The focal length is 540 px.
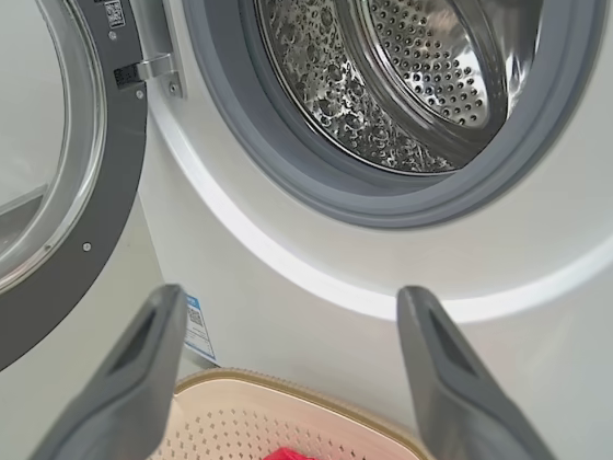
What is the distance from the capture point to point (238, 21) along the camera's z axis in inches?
18.99

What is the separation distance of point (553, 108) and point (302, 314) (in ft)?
0.98

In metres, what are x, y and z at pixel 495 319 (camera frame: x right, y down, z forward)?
(0.140, 0.067, 0.408)

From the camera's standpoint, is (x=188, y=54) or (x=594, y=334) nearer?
(x=594, y=334)

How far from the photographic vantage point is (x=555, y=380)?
0.40 m

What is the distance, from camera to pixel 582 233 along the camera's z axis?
0.36 m

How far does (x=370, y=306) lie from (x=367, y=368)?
0.08 m

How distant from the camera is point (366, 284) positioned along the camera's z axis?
1.610 feet

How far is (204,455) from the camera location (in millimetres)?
564

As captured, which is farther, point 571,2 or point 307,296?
point 307,296

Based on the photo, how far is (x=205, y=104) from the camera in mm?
512

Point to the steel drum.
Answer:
(413, 23)

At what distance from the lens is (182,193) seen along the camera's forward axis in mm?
590

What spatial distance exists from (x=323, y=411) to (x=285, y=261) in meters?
0.15

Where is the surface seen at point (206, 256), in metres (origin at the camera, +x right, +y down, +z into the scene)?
(-0.117, 0.031, 0.616)

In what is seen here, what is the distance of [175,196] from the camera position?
0.60 meters

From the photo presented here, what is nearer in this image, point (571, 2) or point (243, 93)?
point (571, 2)

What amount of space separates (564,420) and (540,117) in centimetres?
22.8
